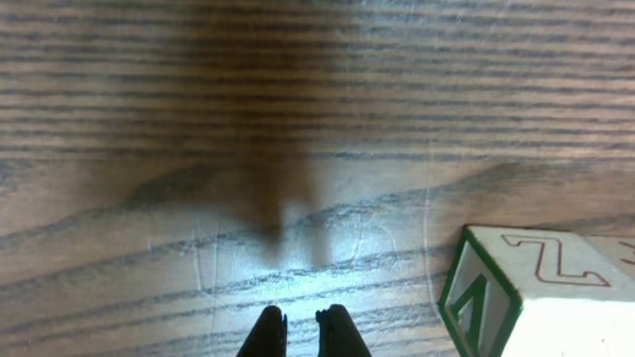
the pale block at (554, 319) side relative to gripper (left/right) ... Right
